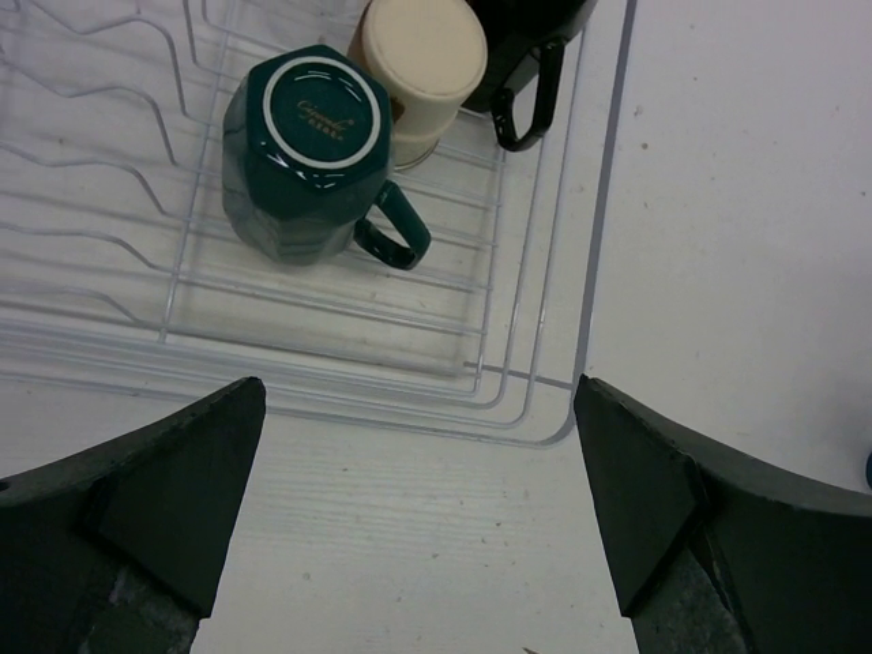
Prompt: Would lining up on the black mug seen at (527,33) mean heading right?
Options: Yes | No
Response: Yes

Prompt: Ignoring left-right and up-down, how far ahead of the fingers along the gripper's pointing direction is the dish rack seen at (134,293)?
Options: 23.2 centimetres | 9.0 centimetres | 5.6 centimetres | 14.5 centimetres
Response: 14.5 centimetres

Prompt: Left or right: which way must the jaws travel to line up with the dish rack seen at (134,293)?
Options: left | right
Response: left

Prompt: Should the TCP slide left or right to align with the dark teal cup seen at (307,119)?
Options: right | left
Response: left

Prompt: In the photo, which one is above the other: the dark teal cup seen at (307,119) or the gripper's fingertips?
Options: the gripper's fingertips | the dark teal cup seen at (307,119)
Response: the dark teal cup seen at (307,119)

